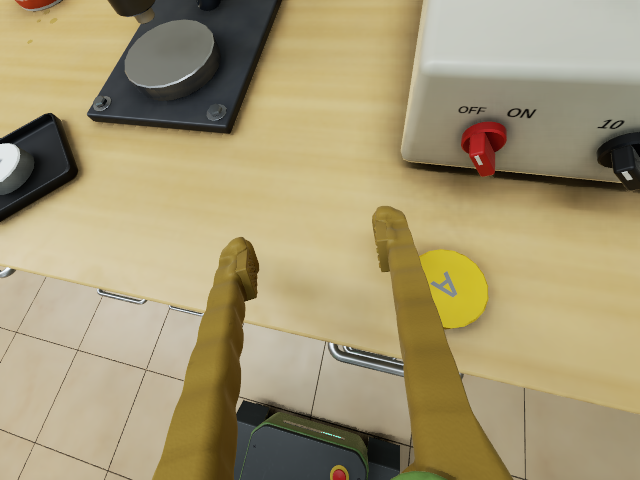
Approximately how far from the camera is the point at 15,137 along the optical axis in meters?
0.317

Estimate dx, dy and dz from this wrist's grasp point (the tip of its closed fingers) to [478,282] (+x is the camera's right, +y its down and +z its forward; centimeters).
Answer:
(11.0, 2.7, 1.7)

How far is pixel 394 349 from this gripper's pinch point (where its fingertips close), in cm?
9.6

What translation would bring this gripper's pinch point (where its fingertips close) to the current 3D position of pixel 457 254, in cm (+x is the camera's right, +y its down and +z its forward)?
(10.0, 0.9, 2.6)

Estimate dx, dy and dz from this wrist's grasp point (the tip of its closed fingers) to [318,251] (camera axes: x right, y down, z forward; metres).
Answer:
(0.002, 0.008, 0.057)

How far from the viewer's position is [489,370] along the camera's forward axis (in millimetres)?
186

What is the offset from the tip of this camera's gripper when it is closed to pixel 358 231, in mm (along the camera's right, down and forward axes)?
(35, -8, 58)

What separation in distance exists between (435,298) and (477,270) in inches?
1.38

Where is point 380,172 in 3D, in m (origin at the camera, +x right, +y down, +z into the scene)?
(0.053, -0.059, 0.248)

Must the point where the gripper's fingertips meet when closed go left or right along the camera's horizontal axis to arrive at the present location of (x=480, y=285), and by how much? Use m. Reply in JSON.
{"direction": "right", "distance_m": 0.111}

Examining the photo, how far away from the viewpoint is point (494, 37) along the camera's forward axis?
0.504 ft

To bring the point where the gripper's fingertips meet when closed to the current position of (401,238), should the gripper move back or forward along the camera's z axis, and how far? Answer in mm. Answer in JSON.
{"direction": "back", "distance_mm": 40}

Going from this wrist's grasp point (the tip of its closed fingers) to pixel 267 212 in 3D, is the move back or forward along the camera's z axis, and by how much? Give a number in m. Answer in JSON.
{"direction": "forward", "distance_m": 0.076}

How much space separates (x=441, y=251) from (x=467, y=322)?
49 millimetres

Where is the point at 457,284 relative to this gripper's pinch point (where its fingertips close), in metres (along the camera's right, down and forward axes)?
(0.096, 0.029, 0.019)

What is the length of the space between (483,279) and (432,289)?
0.112 ft

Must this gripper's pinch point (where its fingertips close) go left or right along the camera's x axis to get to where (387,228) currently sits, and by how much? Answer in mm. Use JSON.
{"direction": "right", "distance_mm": 38}

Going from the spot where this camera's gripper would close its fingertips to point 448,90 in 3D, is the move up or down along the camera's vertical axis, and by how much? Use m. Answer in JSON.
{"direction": "up", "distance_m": 0.088}

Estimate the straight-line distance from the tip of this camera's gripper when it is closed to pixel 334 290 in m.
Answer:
0.060

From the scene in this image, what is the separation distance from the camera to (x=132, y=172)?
0.938 ft
